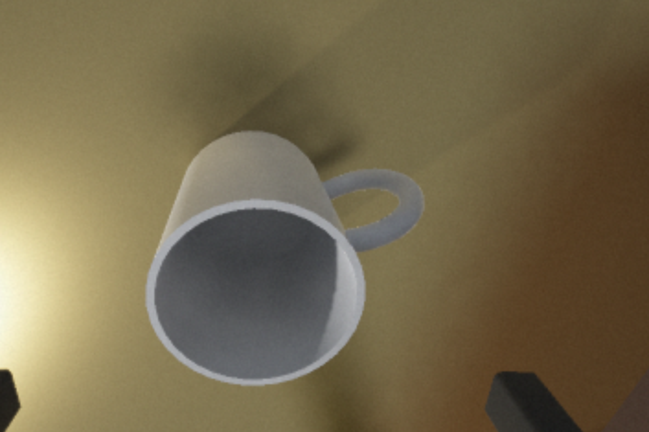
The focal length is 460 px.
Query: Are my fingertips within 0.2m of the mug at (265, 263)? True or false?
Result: True.
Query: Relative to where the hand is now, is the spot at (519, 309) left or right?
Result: right
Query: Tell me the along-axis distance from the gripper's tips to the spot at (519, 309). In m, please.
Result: 0.170
